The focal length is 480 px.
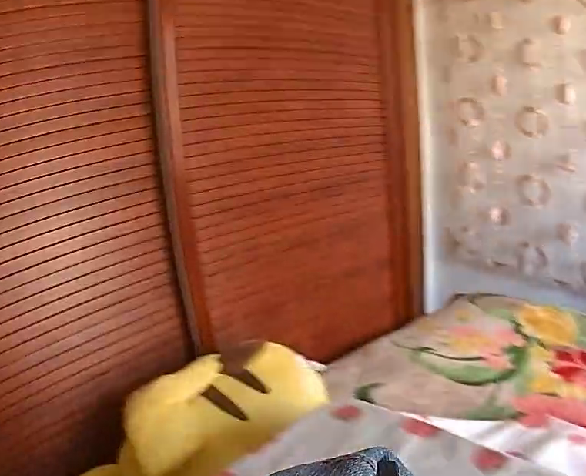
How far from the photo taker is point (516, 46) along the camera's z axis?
76.49 inches

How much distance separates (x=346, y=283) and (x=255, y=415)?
23.99 inches

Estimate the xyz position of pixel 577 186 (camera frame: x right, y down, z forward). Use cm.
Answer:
(123.4, -29.1, 188.8)

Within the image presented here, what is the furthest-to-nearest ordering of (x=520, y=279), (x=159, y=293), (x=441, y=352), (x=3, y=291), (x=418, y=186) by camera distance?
(x=520, y=279) → (x=418, y=186) → (x=441, y=352) → (x=159, y=293) → (x=3, y=291)

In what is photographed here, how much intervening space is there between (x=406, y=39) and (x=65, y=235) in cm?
110.6

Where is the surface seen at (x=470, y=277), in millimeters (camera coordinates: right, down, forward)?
(917, 186, 2396)

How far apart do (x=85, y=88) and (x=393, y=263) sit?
1006mm

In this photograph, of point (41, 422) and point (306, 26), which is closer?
point (41, 422)

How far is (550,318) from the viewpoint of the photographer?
4.283 feet

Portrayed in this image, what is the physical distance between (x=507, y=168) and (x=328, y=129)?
129.4 cm

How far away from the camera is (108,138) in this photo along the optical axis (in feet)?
2.714

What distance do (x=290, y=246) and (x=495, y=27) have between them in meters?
1.619

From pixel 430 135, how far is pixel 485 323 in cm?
134.5

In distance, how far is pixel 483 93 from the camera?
2.114 m

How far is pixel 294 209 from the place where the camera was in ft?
3.776

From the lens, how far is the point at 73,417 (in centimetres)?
79.9

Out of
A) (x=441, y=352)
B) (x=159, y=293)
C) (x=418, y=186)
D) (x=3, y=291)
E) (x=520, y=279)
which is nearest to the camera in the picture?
(x=3, y=291)

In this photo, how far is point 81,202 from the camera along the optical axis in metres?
0.803

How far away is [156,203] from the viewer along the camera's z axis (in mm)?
907

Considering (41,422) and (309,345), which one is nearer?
(41,422)

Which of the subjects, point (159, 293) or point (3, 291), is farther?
point (159, 293)

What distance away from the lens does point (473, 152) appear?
2.231 meters

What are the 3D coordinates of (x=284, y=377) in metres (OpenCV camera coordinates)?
(-0.017, 0.239, 0.807)
